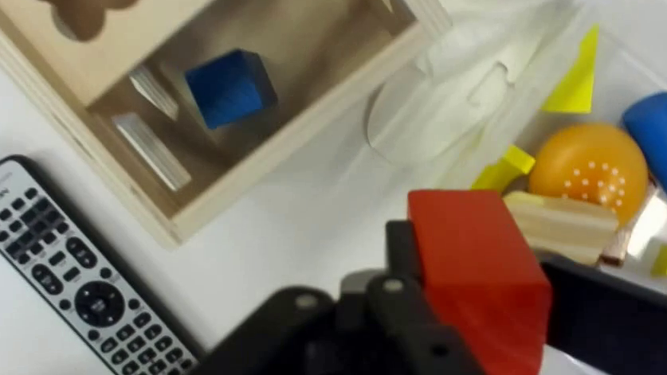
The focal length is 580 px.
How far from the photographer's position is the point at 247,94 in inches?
10.71

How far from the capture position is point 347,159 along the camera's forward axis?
36.1cm

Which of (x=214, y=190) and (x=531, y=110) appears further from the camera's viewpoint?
(x=531, y=110)

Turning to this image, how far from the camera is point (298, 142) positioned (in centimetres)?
22.2

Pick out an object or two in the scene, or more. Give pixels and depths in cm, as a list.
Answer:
- blue block (225, 92): 27.3 cm

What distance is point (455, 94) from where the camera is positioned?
331 mm

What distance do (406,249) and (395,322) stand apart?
39 mm

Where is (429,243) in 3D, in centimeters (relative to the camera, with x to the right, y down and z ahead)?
(2.5, 1.4, 14.8)

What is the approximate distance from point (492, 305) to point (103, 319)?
0.970 ft

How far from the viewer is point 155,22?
0.221 metres

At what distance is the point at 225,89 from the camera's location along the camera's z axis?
0.273 m

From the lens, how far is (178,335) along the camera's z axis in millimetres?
370

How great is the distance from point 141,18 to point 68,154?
176 millimetres

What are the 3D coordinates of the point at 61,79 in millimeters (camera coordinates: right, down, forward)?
(-98, -39, 218)

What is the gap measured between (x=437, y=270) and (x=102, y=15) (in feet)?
0.541

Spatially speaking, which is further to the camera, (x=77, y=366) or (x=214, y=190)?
(x=77, y=366)

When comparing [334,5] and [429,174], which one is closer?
[334,5]

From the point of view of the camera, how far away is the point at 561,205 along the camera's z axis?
30.1cm
